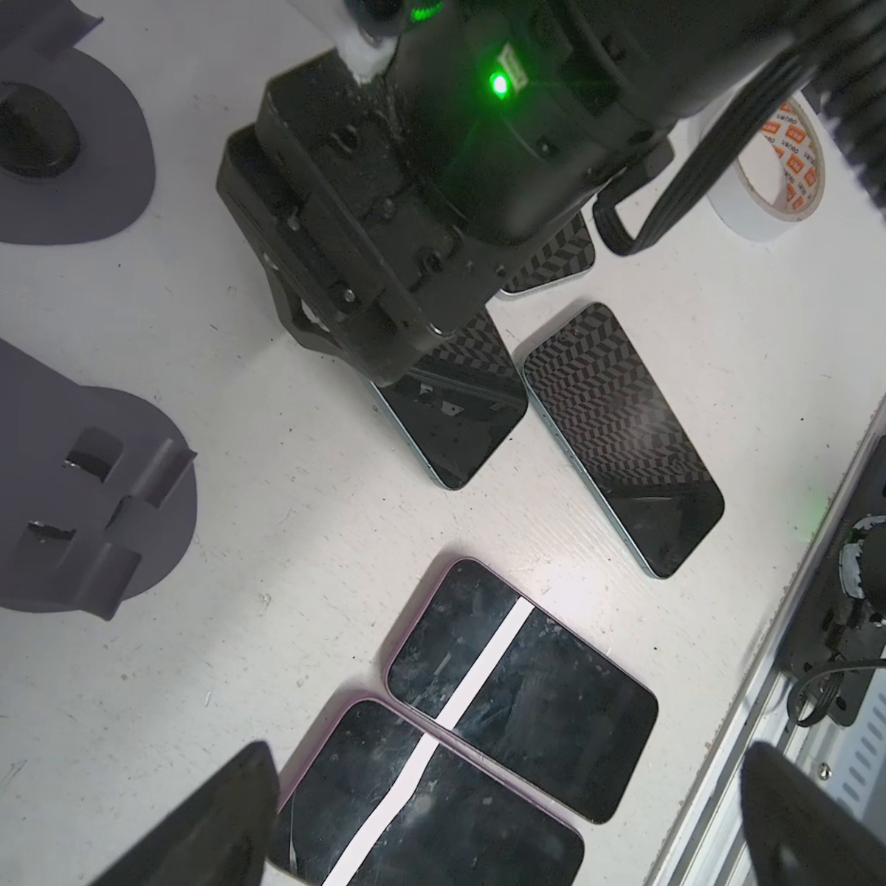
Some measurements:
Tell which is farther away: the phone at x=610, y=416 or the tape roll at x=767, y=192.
The tape roll lies farther out.

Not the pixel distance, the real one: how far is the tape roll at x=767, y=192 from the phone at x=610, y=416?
Roughly 20.2 cm in a straight line.

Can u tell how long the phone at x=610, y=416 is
Around 14.2 cm, longest side.

